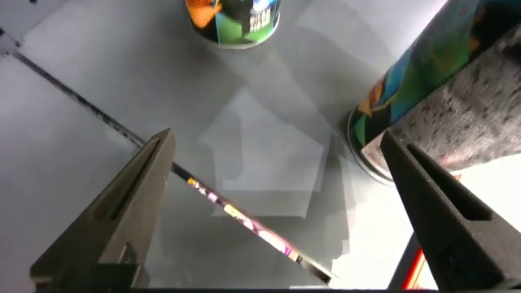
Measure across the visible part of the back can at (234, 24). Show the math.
Real size ≈ 6.1 cm
Edges: (191, 24), (278, 24)
Size in pixels = 278 − 191 = 87 px
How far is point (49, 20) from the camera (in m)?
0.19
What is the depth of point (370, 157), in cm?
16.1
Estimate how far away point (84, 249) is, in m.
0.07
